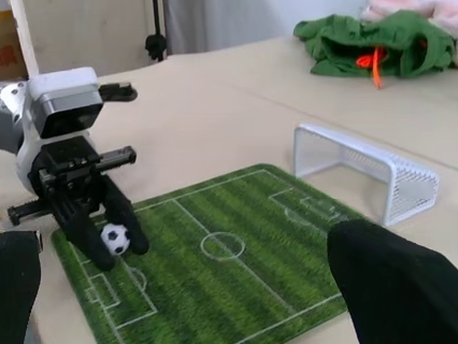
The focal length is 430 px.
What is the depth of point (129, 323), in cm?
27.7
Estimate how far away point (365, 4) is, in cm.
92.1
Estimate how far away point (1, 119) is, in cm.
36.0
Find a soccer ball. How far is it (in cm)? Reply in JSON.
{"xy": [114, 234], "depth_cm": 30.0}
